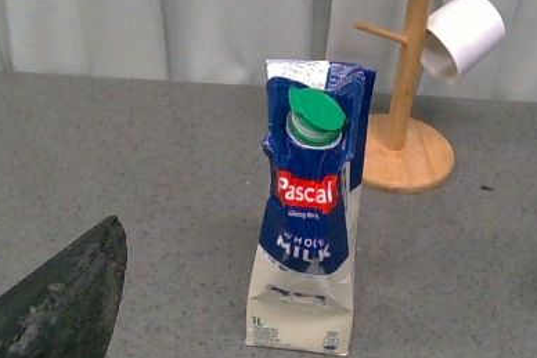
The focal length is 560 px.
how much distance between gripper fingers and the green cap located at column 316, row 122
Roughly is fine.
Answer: about 0.19 m
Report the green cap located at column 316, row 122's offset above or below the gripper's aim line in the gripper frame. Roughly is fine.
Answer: down by 0.07 m
